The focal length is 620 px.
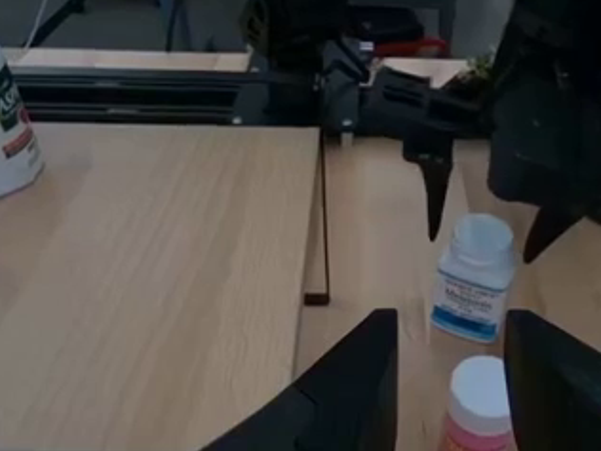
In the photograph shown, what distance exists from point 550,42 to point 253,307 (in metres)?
0.187

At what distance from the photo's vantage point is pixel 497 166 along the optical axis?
0.286 meters

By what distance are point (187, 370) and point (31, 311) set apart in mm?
73

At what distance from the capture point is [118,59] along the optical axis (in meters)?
0.808

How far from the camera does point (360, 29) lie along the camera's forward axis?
2356 millimetres

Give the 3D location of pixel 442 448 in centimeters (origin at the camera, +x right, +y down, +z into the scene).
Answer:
(8.1, 12.8, 34.2)

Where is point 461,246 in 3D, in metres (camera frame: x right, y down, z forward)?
(0.103, 0.013, 0.383)

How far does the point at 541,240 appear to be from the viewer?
379mm

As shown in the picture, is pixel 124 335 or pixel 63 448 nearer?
pixel 63 448

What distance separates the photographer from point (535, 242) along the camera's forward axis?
1.263ft

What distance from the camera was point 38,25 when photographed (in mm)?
3111

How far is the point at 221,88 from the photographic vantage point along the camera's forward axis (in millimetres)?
694

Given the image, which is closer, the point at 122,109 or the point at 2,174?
the point at 2,174

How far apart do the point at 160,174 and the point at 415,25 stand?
88.79 inches

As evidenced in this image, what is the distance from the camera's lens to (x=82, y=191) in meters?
0.321

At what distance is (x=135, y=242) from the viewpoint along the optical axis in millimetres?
290

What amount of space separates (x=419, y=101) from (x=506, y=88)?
0.052m

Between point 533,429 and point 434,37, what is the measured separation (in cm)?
255.6

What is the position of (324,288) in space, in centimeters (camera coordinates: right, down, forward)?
(2.0, 4.8, 47.4)

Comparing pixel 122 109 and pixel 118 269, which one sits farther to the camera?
pixel 122 109

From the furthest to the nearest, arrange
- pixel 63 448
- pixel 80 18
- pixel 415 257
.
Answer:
pixel 80 18 > pixel 415 257 > pixel 63 448

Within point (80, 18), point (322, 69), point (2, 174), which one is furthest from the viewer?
point (80, 18)

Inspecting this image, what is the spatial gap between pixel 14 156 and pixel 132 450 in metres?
0.155
